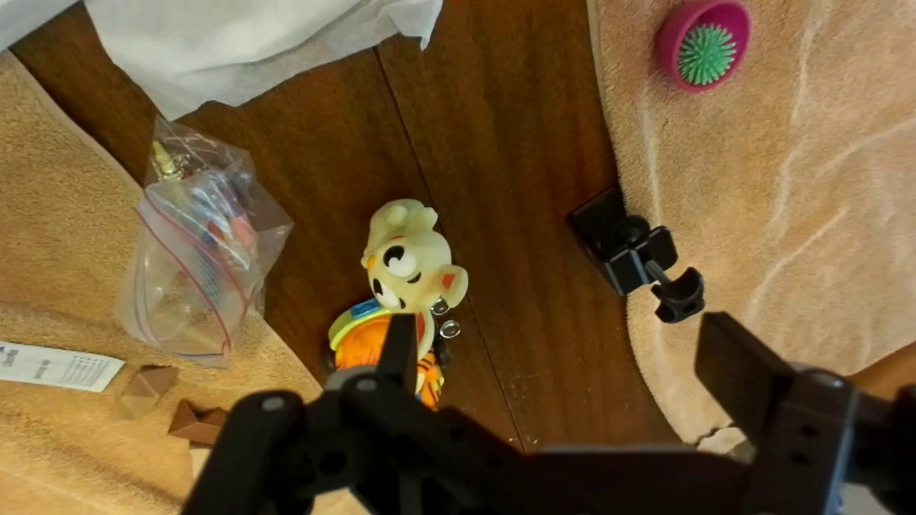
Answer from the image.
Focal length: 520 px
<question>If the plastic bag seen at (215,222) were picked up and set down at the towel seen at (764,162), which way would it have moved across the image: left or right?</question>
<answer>Right.</answer>
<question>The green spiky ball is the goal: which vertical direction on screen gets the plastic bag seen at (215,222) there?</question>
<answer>Up.</answer>
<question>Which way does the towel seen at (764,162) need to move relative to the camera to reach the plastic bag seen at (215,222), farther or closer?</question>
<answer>Closer.</answer>
